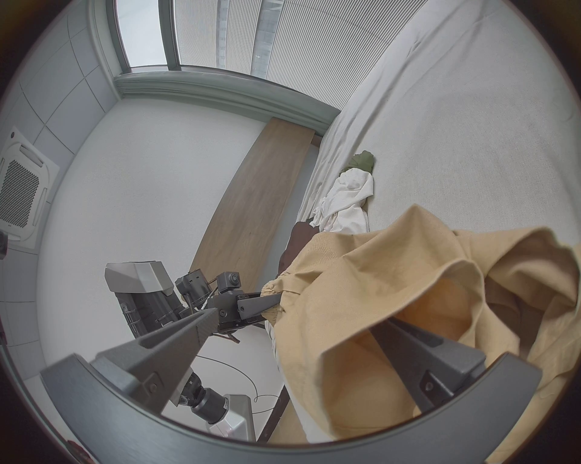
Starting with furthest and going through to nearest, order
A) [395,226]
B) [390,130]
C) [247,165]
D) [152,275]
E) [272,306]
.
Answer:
[247,165], [390,130], [152,275], [272,306], [395,226]

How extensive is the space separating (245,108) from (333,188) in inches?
49.23

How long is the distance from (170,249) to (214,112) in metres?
1.227

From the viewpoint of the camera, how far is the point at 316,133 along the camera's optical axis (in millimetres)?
1174

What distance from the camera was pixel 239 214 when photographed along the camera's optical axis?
91.7cm

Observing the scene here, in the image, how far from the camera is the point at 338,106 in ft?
3.128

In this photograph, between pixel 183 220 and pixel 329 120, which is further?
pixel 329 120

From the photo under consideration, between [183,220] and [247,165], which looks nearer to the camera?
[183,220]

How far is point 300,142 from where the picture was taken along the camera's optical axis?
1.113 meters

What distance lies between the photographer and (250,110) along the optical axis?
3.638 feet

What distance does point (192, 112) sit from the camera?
1.063 metres

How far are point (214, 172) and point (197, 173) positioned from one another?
0.394 feet

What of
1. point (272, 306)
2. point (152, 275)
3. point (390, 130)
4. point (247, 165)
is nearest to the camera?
point (272, 306)

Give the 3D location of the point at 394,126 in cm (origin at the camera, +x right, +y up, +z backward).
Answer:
(24.0, 24.5, -27.5)

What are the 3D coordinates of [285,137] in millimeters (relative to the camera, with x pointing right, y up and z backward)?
(-35, 740, -1103)

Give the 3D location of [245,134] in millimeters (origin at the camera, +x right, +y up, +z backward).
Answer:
(-359, 806, -1135)

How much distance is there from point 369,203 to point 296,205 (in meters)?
0.744

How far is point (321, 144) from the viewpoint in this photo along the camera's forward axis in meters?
1.069

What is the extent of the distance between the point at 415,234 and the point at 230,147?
1289 millimetres

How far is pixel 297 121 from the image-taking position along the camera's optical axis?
3.630 ft

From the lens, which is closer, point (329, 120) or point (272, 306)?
point (272, 306)

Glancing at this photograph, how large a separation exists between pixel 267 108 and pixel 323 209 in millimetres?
1132

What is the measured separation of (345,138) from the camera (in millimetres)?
596
